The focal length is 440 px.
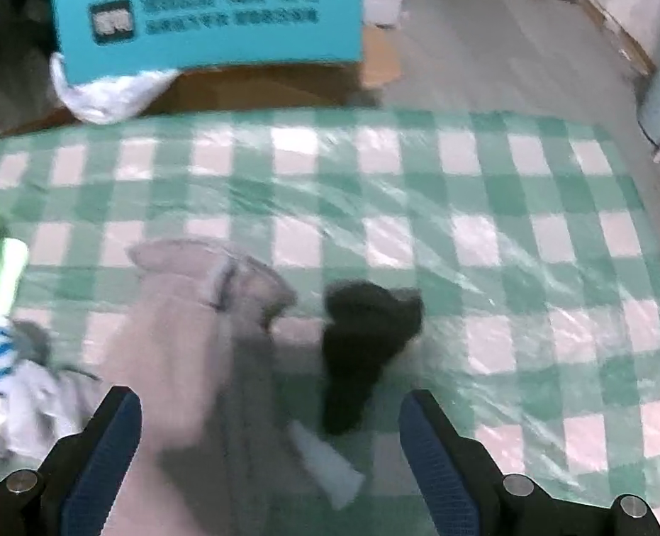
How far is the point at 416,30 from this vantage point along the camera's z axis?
105.9cm

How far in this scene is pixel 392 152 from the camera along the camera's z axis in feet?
0.994

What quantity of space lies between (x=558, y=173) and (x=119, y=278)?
12.87 inches

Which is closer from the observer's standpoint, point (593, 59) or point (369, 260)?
point (369, 260)

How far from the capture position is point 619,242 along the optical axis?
0.271 metres

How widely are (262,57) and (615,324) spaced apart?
420mm

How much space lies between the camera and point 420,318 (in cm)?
23.8

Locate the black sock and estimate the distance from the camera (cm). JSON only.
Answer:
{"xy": [358, 351], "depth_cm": 22.0}

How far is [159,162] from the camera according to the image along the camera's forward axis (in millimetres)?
297

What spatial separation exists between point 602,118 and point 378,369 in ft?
3.590

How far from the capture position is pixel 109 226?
0.279m

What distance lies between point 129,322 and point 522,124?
315 millimetres

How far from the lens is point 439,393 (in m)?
0.240

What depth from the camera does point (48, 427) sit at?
0.599 ft

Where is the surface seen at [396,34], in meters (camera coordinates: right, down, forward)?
(0.195, -0.620, 1.044)

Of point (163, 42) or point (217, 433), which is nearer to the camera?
point (217, 433)

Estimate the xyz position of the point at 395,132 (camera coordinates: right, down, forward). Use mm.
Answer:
(49, -98, 306)

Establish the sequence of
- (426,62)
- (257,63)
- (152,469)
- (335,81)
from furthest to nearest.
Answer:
1. (426,62)
2. (335,81)
3. (257,63)
4. (152,469)
